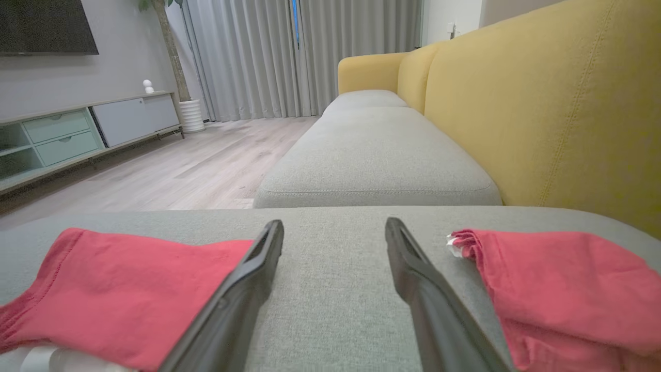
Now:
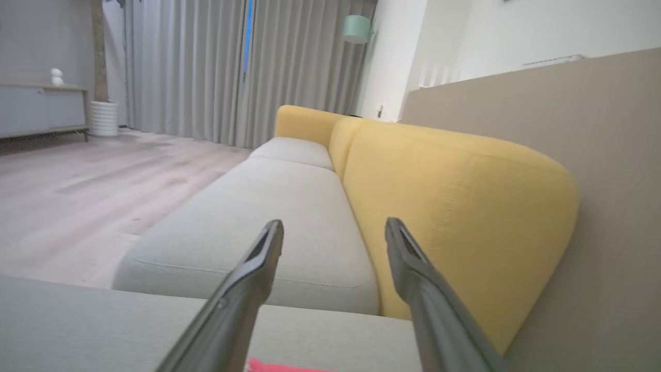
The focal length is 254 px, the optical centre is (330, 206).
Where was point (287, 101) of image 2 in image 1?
[344, 57]
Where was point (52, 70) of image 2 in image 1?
[144, 82]
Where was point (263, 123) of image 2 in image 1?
[324, 87]
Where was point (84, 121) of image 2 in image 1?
[178, 120]
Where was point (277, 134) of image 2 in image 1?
[340, 92]
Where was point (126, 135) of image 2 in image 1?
[211, 127]
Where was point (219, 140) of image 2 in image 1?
[287, 114]
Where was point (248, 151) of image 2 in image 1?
[314, 117]
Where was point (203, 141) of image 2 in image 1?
[274, 118]
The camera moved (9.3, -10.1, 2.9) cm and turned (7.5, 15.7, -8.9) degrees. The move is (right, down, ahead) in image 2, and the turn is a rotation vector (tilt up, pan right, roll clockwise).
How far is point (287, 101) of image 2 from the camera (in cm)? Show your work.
Same point in image 1: (344, 57)
Lens distortion: small
Corrected for the turn = (344, 57) rotated by (-7.5, -15.7, 8.9) degrees = (295, 96)
Parallax in x = 295 - 287 = 8 px, too small to triangulate
Estimated depth: about 335.5 cm
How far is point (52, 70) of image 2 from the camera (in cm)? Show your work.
Same point in image 1: (144, 82)
Lens distortion: too large to triangulate
Estimated depth: about 207.6 cm
